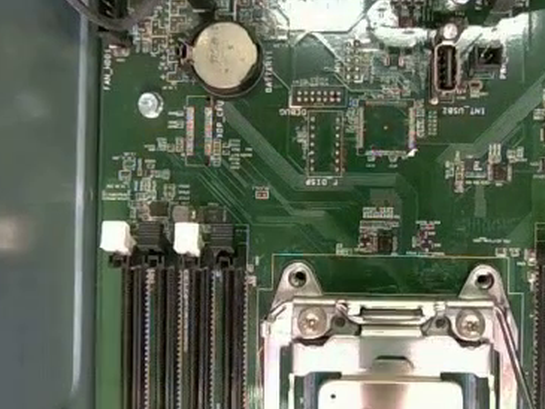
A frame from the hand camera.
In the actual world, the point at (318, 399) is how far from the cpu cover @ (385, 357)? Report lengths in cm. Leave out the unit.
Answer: 2.3
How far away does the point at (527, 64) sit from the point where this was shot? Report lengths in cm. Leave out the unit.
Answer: 17.0
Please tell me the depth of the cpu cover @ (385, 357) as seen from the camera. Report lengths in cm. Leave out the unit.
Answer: 16.8
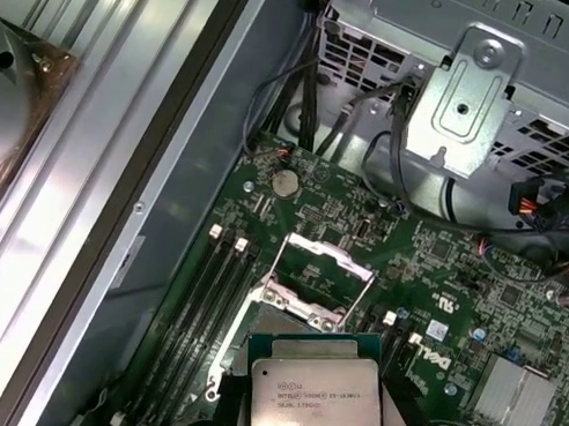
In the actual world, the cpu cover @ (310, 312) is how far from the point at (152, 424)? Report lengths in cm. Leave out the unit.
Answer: 13.7
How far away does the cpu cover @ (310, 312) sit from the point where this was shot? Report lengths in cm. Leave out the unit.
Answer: 32.6
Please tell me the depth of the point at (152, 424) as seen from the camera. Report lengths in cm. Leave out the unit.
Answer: 32.5
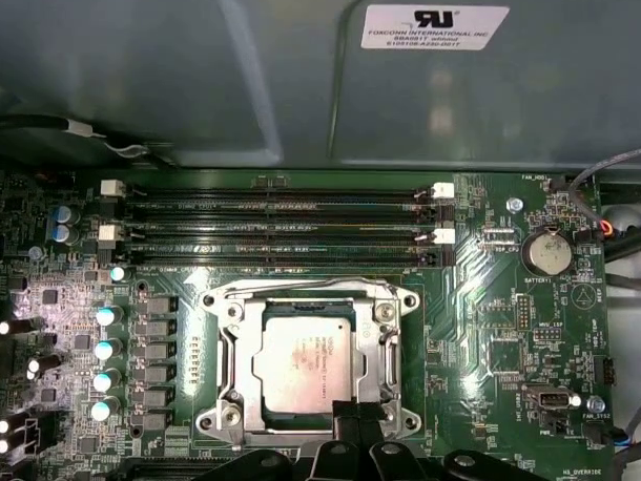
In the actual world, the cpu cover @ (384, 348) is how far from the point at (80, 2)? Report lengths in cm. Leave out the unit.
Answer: 16.1
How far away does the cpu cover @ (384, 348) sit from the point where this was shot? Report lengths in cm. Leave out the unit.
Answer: 18.7
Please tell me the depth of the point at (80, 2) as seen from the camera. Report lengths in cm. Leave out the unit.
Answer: 9.1
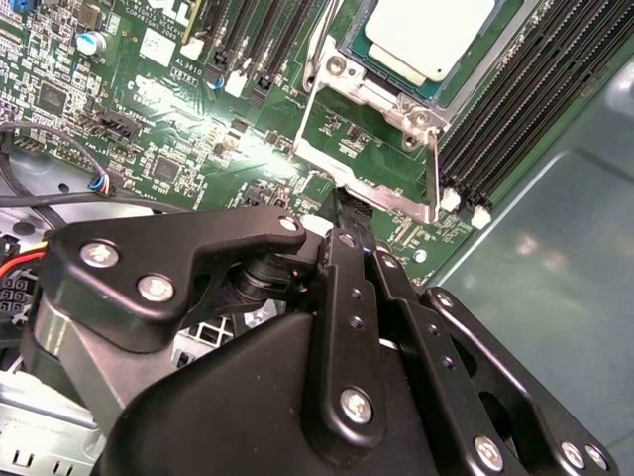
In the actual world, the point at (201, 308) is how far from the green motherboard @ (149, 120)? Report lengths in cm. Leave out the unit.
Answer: 12.7
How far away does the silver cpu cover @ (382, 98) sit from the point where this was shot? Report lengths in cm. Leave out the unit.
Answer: 17.8
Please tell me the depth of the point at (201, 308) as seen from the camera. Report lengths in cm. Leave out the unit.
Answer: 9.9
